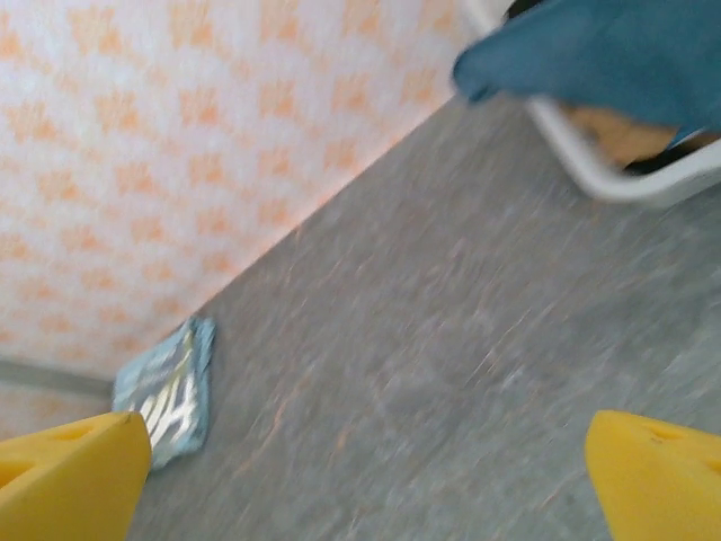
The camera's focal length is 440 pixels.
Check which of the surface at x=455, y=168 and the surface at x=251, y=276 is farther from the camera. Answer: Looking at the surface at x=455, y=168 and the surface at x=251, y=276, the one further back is the surface at x=251, y=276.
